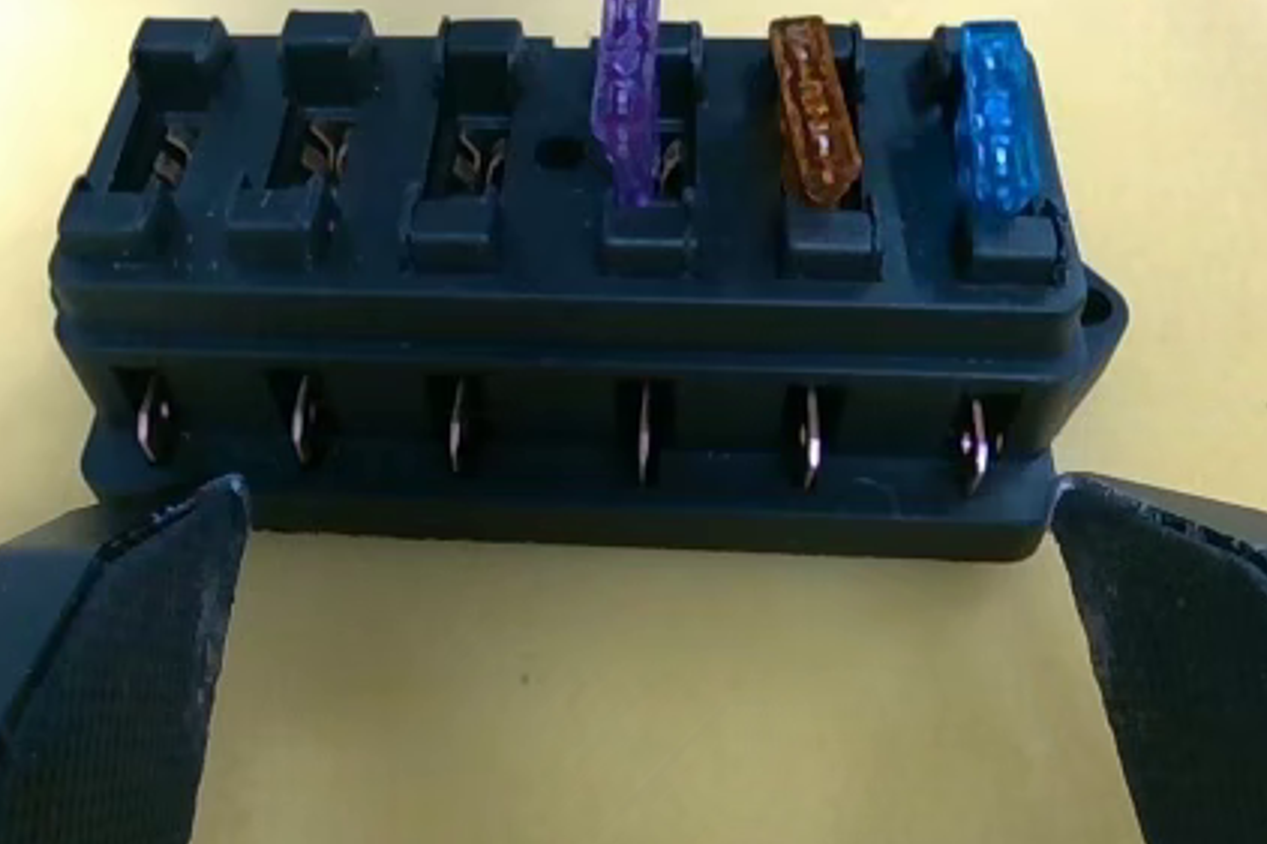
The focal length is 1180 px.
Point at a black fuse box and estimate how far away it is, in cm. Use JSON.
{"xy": [355, 280], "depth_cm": 10.2}
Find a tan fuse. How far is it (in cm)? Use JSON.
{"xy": [818, 130], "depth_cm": 10.0}
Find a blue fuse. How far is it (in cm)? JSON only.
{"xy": [998, 151], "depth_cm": 9.8}
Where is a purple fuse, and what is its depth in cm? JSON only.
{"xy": [631, 4], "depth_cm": 10.8}
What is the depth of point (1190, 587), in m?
0.078
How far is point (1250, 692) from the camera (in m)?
0.072
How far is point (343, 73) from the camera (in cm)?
11.5
